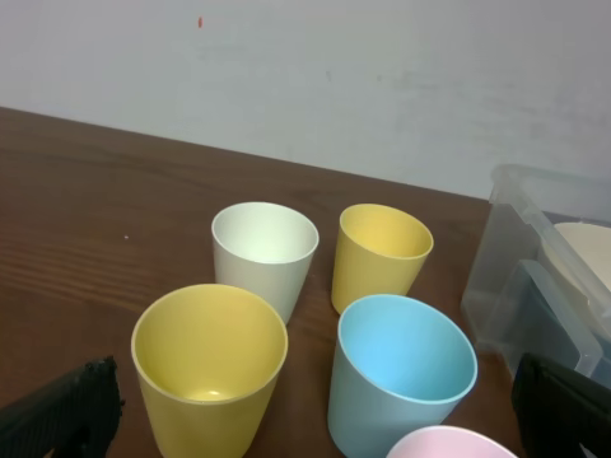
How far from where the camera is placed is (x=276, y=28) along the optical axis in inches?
19.95

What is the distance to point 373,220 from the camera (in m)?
0.356

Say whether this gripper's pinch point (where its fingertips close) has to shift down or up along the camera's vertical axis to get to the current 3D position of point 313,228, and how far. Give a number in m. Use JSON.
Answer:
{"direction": "up", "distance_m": 0.034}

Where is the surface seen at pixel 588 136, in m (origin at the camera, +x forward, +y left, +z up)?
(0.532, -0.370, 0.121)

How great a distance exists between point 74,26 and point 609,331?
0.641 metres

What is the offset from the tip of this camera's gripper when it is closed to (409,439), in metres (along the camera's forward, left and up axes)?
(0.101, -0.050, -0.067)

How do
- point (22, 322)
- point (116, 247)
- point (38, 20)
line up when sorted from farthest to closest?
point (38, 20)
point (116, 247)
point (22, 322)

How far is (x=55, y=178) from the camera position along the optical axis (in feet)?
1.535

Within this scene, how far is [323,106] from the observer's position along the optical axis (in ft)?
1.807

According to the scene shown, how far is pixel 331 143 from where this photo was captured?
0.577 metres

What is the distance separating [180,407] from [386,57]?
0.465 meters

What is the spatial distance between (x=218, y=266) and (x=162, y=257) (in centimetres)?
11.7

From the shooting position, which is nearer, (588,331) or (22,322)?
(588,331)

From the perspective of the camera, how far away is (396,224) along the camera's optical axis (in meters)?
0.351

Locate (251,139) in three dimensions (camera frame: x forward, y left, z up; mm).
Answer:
(588, 77, 127)

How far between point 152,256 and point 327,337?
0.179m

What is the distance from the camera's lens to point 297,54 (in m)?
0.520

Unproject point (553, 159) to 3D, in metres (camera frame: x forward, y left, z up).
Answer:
(0.553, -0.335, 0.094)

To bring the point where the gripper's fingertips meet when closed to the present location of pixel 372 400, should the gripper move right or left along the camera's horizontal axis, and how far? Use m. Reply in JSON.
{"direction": "right", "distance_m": 0.034}

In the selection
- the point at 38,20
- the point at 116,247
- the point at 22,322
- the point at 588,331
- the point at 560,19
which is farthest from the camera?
the point at 38,20

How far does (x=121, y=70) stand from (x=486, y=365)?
0.560 metres

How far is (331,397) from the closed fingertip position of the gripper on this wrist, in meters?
0.175

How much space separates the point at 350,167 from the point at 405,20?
0.198 meters

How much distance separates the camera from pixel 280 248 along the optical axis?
343 mm

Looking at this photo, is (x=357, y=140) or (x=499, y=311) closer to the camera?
(x=499, y=311)

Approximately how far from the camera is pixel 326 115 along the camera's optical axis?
0.557 metres

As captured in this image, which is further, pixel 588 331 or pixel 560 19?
pixel 560 19
